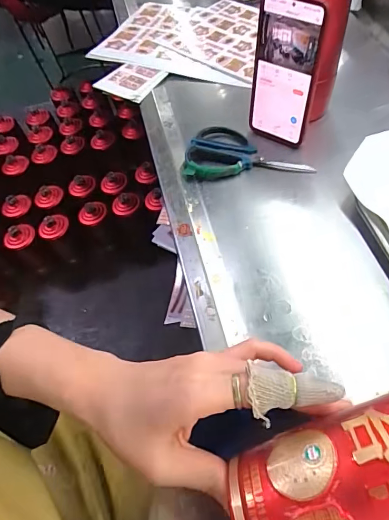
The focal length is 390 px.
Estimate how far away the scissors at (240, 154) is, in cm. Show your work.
Edges: (184, 177), (314, 168)
Actual span parallel to the image plane ≈ 17.1 cm
Span in pixels = √((314 − 184)² + (177 − 168)²) = 130 px
Depth = focal length × actual span / span in pixels = 390 × 17.1 / 130 = 51.3 cm
